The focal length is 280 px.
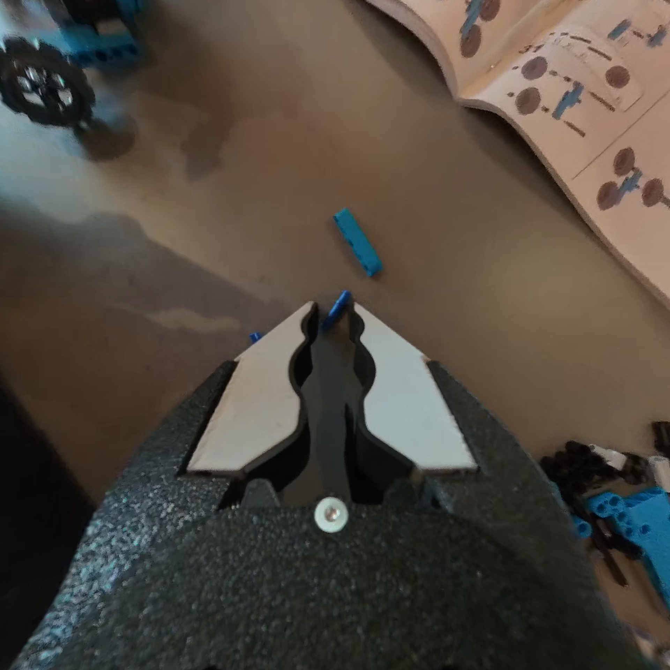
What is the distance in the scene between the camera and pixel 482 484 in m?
0.06

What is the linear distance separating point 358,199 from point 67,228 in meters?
0.16

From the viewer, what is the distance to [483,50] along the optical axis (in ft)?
0.52

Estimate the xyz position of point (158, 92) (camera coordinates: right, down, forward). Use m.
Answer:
(-0.103, -0.142, 0.164)

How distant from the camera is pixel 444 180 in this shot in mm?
163

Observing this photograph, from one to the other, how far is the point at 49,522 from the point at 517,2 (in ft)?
1.19

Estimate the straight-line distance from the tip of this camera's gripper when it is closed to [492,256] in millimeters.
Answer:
95

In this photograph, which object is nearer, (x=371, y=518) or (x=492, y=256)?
(x=371, y=518)

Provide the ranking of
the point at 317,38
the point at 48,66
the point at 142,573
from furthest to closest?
the point at 317,38, the point at 48,66, the point at 142,573

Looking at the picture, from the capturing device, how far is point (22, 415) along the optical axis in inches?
5.78

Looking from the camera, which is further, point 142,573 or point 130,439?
point 130,439

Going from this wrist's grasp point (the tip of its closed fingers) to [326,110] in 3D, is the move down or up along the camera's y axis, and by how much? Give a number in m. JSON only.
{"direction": "up", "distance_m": 0.117}

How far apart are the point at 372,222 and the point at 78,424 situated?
7.56 inches

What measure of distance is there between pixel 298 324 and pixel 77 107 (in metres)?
0.17

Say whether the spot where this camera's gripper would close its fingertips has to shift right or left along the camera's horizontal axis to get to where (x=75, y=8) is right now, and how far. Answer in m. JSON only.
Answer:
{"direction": "left", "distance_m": 0.132}

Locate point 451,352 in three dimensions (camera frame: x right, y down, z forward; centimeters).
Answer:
(6.4, 1.0, 15.5)

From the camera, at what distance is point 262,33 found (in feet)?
0.55

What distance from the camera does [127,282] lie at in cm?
15.5

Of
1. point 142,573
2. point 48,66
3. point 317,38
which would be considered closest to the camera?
point 142,573

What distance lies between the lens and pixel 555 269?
6.26 inches

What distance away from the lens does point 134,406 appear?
14.9 centimetres

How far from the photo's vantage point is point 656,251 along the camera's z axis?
15.7 centimetres

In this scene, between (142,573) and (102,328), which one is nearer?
(142,573)

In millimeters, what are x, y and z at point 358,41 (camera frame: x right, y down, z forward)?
(14, -176, 169)

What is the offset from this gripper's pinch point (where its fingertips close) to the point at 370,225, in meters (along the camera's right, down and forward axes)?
(0.021, -0.047, 0.008)

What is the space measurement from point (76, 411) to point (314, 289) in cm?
14.1

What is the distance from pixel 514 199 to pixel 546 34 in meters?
0.10
